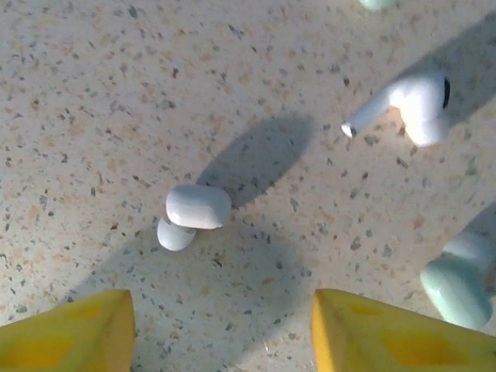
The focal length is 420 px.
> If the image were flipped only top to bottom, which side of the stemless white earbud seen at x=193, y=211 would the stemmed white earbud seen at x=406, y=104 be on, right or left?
right
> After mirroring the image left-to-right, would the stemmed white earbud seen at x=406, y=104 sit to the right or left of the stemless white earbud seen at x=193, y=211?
left
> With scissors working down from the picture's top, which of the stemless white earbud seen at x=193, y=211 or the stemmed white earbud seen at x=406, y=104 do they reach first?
the stemmed white earbud
